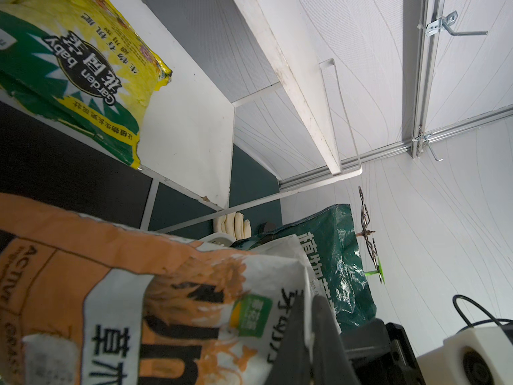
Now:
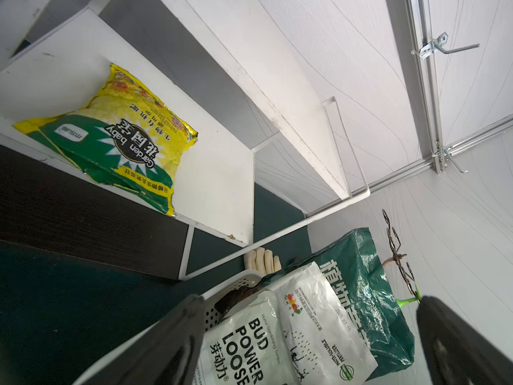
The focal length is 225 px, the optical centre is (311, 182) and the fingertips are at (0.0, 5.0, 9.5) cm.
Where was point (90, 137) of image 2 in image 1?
[20, 48]
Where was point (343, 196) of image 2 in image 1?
[335, 170]
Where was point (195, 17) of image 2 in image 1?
out of view
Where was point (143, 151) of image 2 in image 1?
[100, 82]
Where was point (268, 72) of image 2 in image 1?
[274, 7]
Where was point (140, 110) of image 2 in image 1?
[97, 25]
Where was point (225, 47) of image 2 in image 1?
out of view
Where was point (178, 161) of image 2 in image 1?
[147, 103]
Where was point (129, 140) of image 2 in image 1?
[81, 63]
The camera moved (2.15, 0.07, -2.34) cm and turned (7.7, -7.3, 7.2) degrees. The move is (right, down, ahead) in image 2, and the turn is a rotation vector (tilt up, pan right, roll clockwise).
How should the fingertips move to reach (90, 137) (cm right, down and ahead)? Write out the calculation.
Same point in image 1: (20, 48)
Lens distortion: small
Corrected for the turn = (20, 48) rotated by (-7.7, 7.3, -7.2) degrees = (88, 129)
Shift in y = 129 - 137 = -8 px, too small to triangulate
Depth by eye ≈ 18.0 cm
Right of the camera ≈ -17.7 cm
Down from the camera ≈ -3.3 cm
From the fingertips = (right, down, depth) - fingertips = (-17.7, -3.3, 18.0) - (0.0, 5.0, 9.5) = (-17.7, -8.3, 8.5) cm
Would the fingertips close on that exact spot? no
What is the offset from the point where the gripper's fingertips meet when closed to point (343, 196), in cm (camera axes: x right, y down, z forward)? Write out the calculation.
Same point in image 1: (335, 170)
Lens distortion: small
Corrected for the turn = (335, 170) rotated by (-7.7, 7.3, -7.2) degrees = (365, 195)
Shift in x = 365 - 343 = 22 px
Pixels from centre = 365 - 311 = 54 px
Depth = (focal length · move right - pixels from centre · move ahead) / shift = (225 · 2.15 - 54 · (-2.34)) / 22 = (483.75 - (-126.36)) / 22 = 610.11 / 22 = 27.7 cm
Right of the camera = (x - centre x) · depth / focal length = (343 - 311) · 27.7 / 225 = 3.9 cm
Down from the camera = (y - centre y) · depth / focal length = (196 - 182) · 27.7 / 225 = 1.7 cm
From the fingertips = (right, down, depth) - fingertips = (3.9, 1.7, 27.7) - (0.0, 5.0, 9.5) = (3.9, -3.3, 18.2) cm
Would the fingertips close on that exact spot? no
